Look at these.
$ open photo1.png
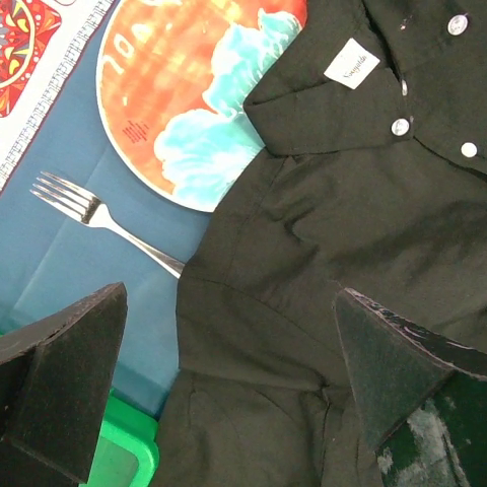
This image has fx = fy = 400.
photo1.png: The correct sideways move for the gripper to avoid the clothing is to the left.
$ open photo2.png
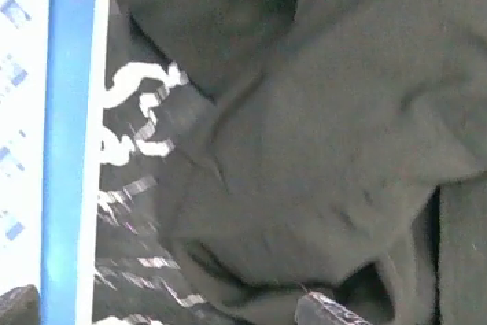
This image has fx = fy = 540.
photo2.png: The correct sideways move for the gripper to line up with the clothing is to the right.
